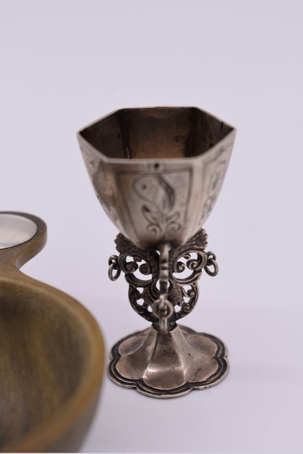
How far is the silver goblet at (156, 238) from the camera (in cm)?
36.2
